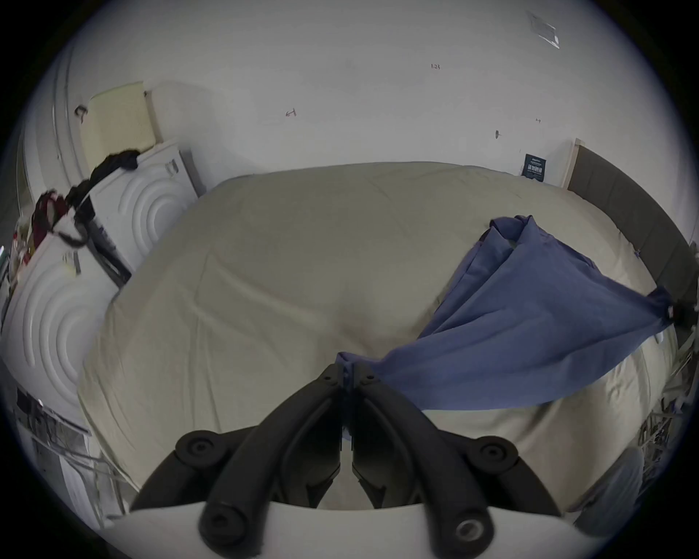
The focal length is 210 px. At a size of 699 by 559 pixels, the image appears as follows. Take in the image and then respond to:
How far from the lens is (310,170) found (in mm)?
767

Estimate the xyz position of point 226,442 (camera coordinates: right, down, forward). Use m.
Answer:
(-0.042, 0.055, 0.047)

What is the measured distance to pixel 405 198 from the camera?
1.682 feet

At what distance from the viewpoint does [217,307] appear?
30.7 centimetres

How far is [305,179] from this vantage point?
687 mm

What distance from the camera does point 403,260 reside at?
1.133ft

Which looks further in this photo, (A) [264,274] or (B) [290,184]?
(B) [290,184]

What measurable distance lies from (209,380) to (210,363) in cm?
2.6

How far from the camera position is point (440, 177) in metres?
0.62

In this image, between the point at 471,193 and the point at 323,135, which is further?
the point at 323,135

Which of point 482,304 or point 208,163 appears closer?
point 482,304

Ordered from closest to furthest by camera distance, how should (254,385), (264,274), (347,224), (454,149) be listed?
1. (254,385)
2. (264,274)
3. (347,224)
4. (454,149)

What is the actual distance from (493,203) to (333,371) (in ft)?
2.11

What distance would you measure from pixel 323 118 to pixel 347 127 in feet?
0.38

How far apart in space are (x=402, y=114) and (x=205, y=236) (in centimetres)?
89.0

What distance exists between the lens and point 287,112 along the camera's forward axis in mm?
691

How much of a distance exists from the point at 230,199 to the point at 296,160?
15.69 inches

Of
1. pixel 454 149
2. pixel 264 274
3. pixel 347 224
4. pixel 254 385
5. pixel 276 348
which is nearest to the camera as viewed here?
pixel 254 385

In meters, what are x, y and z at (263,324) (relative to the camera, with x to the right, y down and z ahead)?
(-0.126, 0.064, 0.279)

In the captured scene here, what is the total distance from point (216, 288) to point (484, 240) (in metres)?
0.51

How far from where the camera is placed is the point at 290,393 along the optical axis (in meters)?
0.21

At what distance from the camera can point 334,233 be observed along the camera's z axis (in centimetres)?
41.5

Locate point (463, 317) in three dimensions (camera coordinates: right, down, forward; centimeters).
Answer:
(13.9, 4.6, 22.5)
